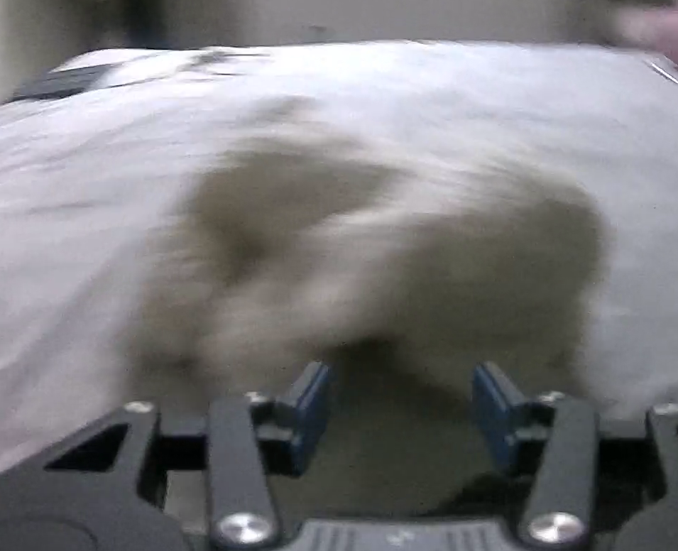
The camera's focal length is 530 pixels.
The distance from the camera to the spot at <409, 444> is 9.8 in.
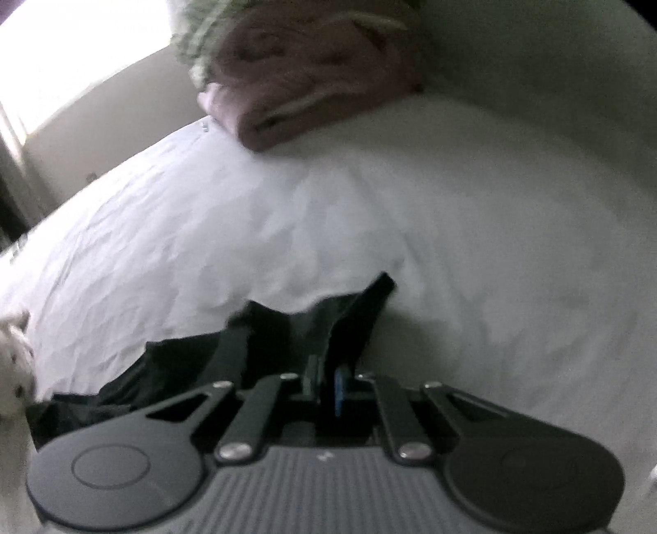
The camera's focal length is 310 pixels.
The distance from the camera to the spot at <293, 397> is 3.6 in.
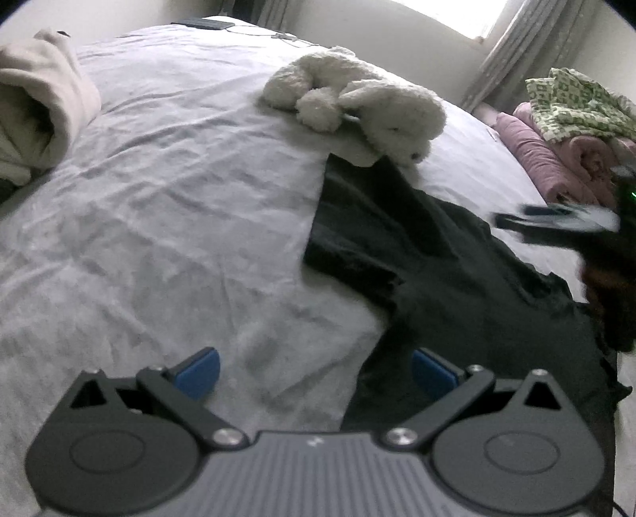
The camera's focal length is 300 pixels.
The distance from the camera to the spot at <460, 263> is 11.3 in.
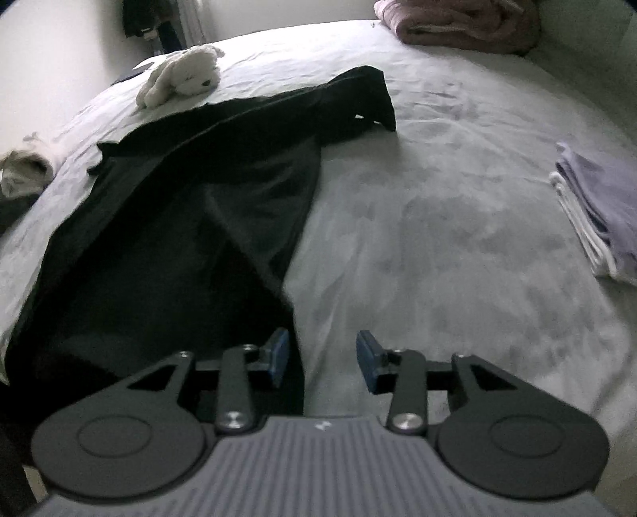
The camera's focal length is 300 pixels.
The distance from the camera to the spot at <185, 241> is 10.6 in.
